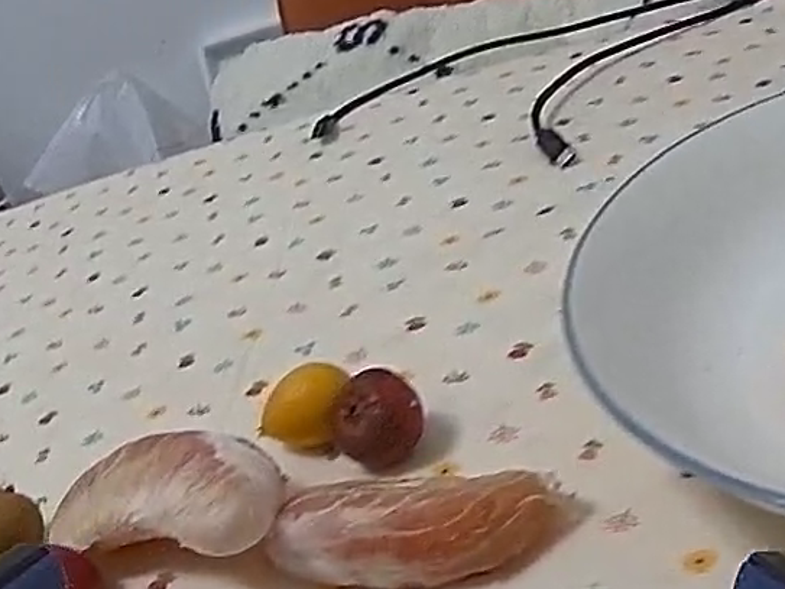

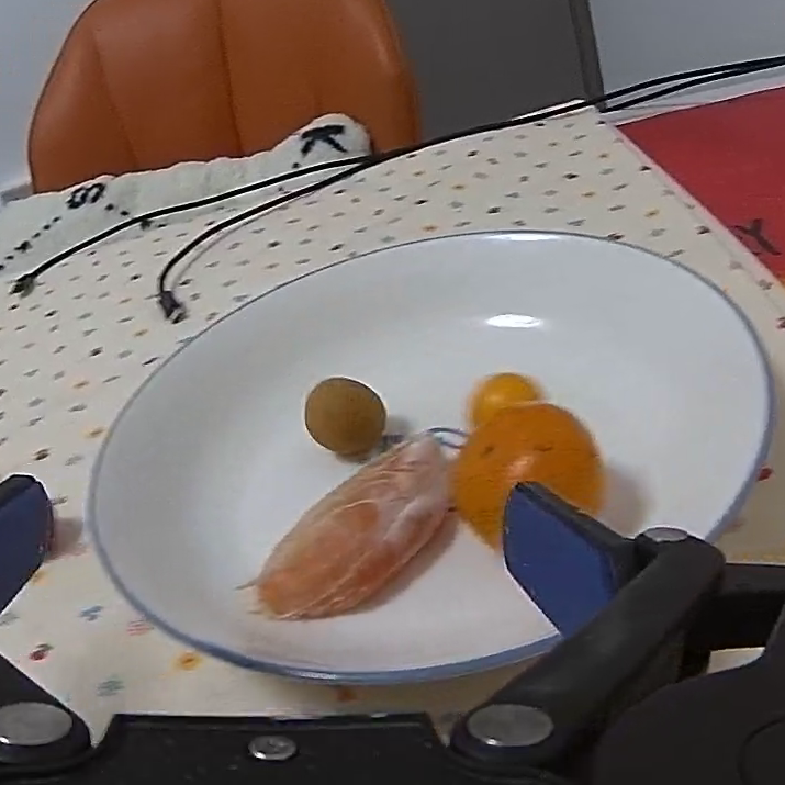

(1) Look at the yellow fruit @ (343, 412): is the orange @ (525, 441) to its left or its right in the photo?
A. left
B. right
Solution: B
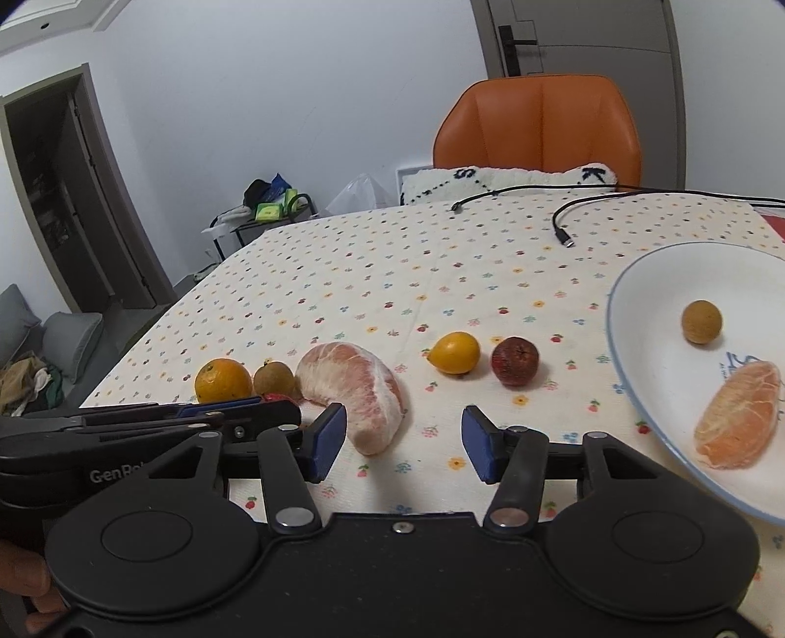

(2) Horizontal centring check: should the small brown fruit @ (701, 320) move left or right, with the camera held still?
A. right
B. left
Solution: B
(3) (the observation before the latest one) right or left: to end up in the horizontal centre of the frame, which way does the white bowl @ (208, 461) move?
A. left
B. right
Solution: B
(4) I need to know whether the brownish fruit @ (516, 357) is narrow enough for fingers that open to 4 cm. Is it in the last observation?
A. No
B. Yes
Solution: B
